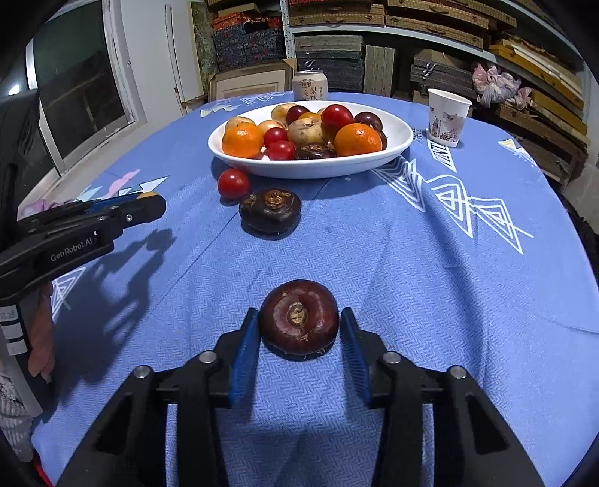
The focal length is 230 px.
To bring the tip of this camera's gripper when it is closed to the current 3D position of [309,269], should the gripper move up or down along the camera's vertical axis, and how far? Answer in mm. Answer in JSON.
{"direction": "up", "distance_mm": 27}

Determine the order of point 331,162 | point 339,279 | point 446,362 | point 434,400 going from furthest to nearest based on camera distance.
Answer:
point 331,162 → point 339,279 → point 446,362 → point 434,400

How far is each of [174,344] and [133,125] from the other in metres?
1.469

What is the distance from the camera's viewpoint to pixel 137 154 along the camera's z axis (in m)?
0.381

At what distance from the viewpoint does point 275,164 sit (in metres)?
0.179

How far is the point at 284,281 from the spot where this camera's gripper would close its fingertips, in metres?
0.030

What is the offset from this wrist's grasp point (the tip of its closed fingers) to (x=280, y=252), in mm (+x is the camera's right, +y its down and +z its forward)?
(-16, -39, 37)

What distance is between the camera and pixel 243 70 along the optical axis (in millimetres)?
1084

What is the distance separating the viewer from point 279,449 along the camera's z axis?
0.273 ft

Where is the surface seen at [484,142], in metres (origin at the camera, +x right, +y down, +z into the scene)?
(0.351, -0.216, 0.297)

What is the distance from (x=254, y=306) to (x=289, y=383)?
0.053 meters

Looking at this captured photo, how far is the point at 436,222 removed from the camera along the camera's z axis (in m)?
0.164

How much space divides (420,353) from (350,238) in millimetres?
96

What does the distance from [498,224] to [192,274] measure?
0.279 meters

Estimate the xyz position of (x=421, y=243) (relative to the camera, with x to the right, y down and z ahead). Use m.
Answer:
(0.092, -0.009, 0.159)

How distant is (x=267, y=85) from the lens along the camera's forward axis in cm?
109.7

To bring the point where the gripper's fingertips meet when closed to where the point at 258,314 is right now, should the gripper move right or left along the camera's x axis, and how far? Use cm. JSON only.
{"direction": "left", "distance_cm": 2.4}

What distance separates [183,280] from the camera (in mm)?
155

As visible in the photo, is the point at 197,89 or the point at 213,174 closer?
the point at 213,174

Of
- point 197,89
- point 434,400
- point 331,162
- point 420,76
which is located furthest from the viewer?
point 197,89

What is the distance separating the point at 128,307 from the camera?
14.1cm

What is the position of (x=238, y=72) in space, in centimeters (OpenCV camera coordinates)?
(-40.0, -117.7, 109.8)

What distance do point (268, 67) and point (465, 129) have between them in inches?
48.14

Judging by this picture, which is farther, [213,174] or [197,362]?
[213,174]

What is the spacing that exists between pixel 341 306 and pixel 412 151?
9.21 inches

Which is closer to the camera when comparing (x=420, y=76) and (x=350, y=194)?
(x=350, y=194)

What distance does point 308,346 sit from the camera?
0.351ft
